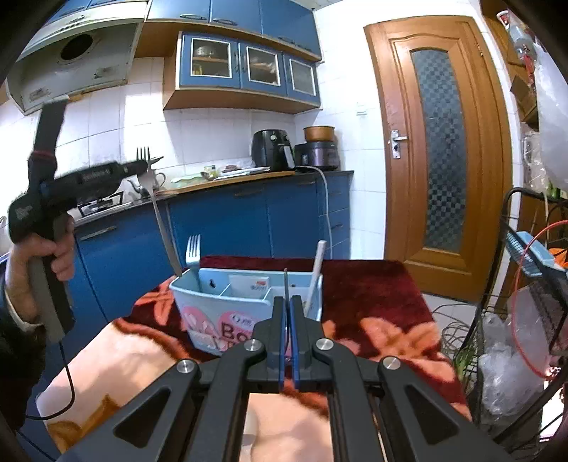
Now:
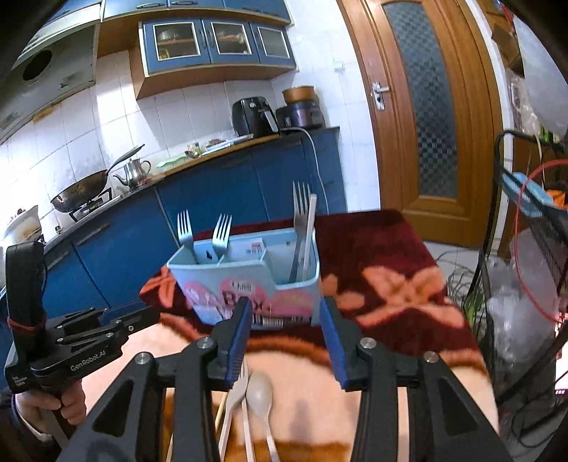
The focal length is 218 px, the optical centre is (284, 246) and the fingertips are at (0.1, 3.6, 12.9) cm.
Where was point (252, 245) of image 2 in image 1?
[258, 282]
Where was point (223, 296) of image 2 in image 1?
[222, 328]
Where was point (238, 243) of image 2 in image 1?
[244, 277]
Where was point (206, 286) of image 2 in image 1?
[206, 314]
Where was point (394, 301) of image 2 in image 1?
[388, 352]
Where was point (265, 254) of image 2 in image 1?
[269, 293]
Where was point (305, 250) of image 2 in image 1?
[308, 293]
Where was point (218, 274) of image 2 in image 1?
[220, 305]
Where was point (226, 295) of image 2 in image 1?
[224, 326]
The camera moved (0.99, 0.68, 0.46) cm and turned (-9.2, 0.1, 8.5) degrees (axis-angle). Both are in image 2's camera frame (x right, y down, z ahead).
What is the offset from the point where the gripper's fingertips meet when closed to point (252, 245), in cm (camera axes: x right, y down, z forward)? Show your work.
In image 1: (258, 282)
Lens distortion: small
Corrected for the turn = (258, 282) rotated by (9.2, -0.1, -8.5) degrees = (261, 250)
Shift in x = 261 - 252 = 9 px, too small to triangulate
Estimated depth ~ 27.8 cm
Right of the camera = (x - centre x) * depth / focal length = (252 - 284) * 27.8 / 218 = -4.1 cm
Down from the camera = (y - centre y) * depth / focal length = (245 - 246) * 27.8 / 218 = -0.1 cm
From the fingertips = (right, down, depth) - fingertips = (-4.1, -0.1, 27.8) - (0.1, 3.6, 12.9) = (-4.2, -3.7, 14.9) cm
Between the fingers? no
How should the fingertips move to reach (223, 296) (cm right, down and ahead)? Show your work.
In image 1: (222, 328)
Lens distortion: too large to triangulate
Estimated depth ~ 25.0 cm
Right of the camera ~ -7.3 cm
Down from the camera ~ 6.0 cm
From the fingertips = (right, down, depth) - fingertips = (-7.3, 6.0, 25.0) - (0.1, 3.6, 12.9) = (-7.4, 2.4, 12.1) cm
Between the fingers? no
